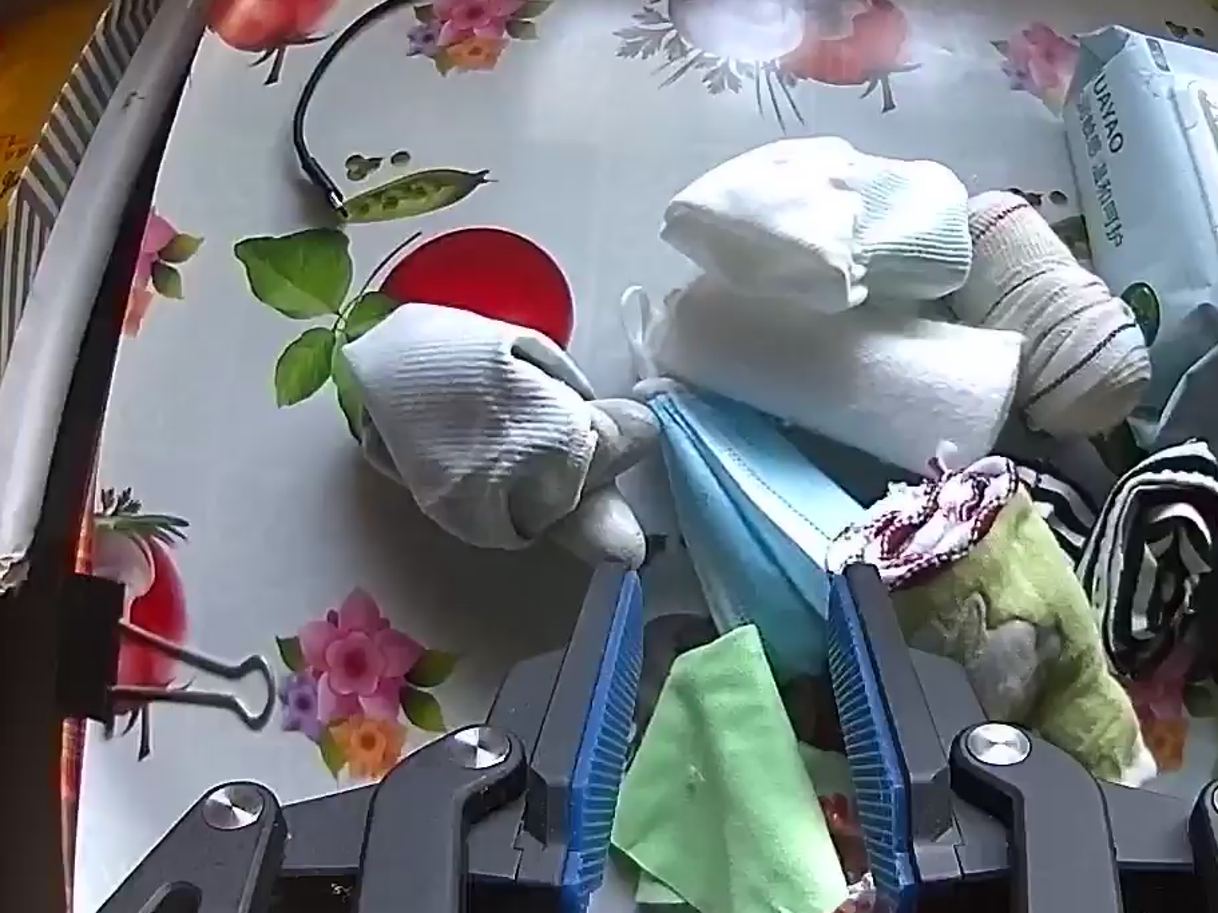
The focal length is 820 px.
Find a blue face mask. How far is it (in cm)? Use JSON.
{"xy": [758, 512], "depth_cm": 21.1}
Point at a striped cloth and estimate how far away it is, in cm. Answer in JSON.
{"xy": [1145, 548], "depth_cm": 20.7}
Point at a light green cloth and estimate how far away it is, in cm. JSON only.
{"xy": [721, 820], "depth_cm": 18.7}
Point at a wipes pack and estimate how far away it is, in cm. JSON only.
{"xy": [1211, 205], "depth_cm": 22.2}
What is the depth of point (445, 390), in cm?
19.9
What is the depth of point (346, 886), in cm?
6.4
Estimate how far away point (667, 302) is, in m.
0.240
